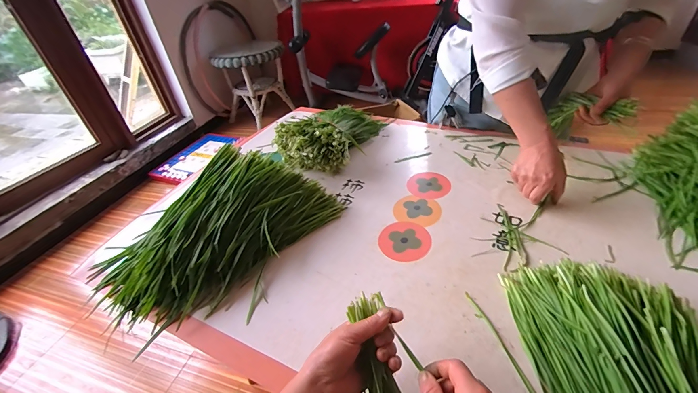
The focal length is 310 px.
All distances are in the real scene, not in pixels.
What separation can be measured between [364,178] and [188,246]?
0.397 m

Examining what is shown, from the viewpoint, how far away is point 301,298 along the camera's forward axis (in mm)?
502

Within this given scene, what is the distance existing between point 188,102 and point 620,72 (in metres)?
2.479

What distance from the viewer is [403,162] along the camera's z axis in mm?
783

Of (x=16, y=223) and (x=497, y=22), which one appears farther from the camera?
(x=16, y=223)

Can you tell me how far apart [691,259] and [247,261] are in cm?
71.9

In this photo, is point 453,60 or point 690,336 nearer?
point 690,336

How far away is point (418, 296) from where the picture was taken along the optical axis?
0.489m

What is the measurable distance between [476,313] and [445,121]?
1.921 ft

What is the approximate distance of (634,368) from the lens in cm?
34.7

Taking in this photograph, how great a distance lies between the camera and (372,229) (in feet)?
2.008

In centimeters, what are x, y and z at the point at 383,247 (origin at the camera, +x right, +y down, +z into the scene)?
(6.2, 9.3, 57.4)

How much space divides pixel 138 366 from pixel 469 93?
1.426 meters

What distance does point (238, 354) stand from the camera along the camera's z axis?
1.505 ft

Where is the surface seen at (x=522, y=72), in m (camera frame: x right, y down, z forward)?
(0.322, -0.230, 0.582)

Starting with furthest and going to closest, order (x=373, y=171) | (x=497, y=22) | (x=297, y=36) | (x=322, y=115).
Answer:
(x=297, y=36) → (x=322, y=115) → (x=373, y=171) → (x=497, y=22)

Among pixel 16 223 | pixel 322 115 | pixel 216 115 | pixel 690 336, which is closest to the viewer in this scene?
pixel 690 336

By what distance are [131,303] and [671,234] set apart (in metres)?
0.914

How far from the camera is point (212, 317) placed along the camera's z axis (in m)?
0.491

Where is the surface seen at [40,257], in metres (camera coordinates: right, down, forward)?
(-1.547, 0.305, 1.579)

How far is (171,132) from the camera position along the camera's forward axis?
2.202 m

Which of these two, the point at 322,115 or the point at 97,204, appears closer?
the point at 322,115

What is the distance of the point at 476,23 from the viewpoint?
61.9cm
